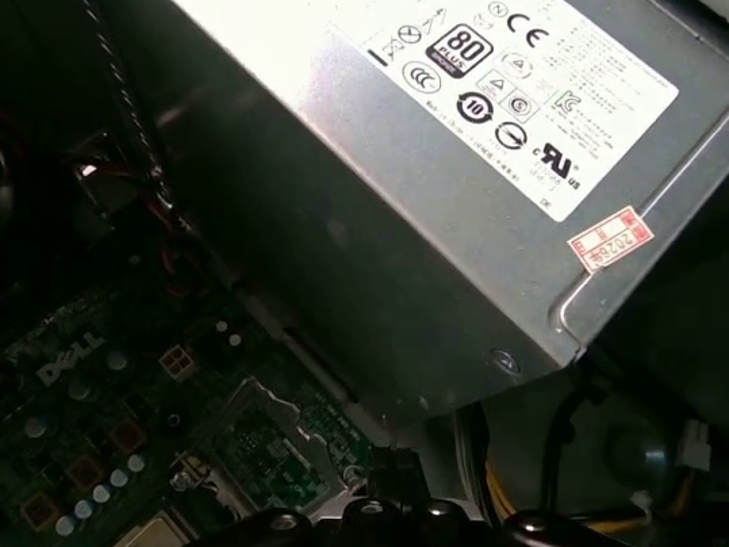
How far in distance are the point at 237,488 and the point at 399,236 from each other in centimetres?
14.6

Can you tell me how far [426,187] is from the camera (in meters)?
0.090

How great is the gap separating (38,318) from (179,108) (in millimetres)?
123

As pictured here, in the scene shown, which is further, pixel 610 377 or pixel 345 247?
pixel 610 377

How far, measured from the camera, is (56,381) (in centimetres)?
20.2

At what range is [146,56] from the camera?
5.10 inches

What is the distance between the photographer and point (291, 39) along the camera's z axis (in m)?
0.097

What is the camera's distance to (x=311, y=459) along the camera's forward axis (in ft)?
0.676

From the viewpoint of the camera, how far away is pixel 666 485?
0.227 m

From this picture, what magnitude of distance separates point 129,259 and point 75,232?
0.029 m

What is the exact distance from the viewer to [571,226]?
0.090 m

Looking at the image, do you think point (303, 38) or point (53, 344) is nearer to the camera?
point (303, 38)

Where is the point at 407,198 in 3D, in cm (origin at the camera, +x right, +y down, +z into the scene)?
(0.7, -1.2, 8.9)

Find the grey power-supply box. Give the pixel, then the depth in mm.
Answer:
[461,115], 95 mm

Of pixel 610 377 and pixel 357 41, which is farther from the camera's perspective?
pixel 610 377

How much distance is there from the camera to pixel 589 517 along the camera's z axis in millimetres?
165

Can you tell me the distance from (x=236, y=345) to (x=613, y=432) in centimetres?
16.7

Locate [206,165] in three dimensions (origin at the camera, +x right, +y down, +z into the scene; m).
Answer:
(-0.047, -0.032, 0.159)
